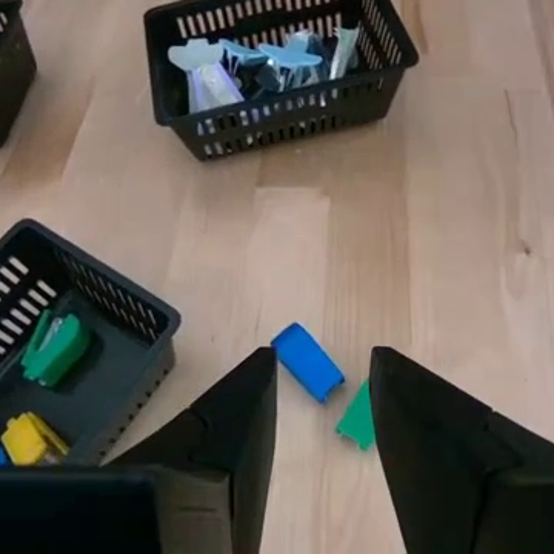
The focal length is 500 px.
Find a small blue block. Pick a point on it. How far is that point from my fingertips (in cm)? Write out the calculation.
Where the fingertips would meet: pixel (321, 369), depth ~ 11.0 cm
Small blue block: pixel (303, 356), depth ~ 24.6 cm
Forward = object depth - fingertip depth = 24.6 - 11.0 = 13.6 cm
Right of the fingertips ~ 0.4 cm
Down from the fingertips ~ 1.7 cm
Distance = sqrt(forward**2 + right**2 + down**2) = sqrt(13.6**2 + 0.4**2 + 1.7**2) = 13.7 cm
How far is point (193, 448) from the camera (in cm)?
6.2
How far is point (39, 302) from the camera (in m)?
0.285
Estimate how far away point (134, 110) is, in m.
0.372
